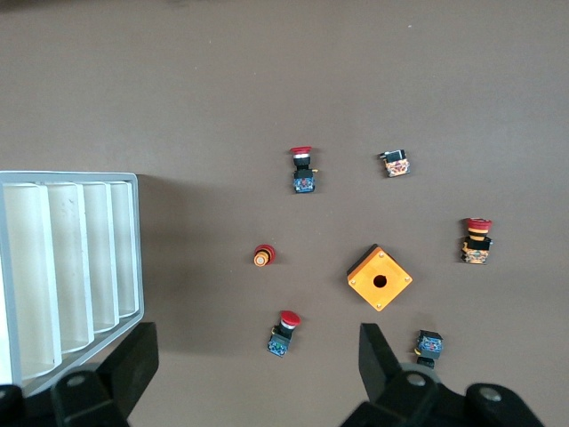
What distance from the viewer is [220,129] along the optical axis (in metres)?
0.622

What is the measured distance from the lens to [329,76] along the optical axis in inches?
23.20

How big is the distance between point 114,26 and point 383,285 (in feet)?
2.167

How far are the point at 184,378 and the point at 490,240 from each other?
62.7 centimetres

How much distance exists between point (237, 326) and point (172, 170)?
12.64 inches

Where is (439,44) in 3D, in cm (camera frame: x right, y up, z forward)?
(25.2, 28.6, 56.3)

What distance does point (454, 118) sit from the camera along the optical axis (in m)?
0.575

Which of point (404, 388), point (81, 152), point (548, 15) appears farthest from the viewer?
point (81, 152)

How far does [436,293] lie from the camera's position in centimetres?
61.4

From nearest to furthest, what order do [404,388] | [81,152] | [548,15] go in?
1. [404,388]
2. [548,15]
3. [81,152]

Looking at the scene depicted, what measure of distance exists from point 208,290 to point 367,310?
30.2 cm

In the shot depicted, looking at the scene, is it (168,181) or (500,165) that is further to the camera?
(168,181)

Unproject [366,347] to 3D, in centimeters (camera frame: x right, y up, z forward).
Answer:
(3.2, -5.2, 13.8)

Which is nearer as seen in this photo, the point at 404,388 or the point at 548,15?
the point at 404,388

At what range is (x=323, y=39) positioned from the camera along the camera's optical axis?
0.583 meters

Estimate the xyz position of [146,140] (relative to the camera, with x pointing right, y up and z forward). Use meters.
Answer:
(-0.262, 0.143, 0.640)

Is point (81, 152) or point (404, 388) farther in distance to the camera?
point (81, 152)

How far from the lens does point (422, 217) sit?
600 mm

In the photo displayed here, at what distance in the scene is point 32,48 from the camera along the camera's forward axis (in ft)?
2.110

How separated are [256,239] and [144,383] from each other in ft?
1.653

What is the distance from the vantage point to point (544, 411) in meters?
0.617

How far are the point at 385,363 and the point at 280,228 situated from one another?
51.6 centimetres

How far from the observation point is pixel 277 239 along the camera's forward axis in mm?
634
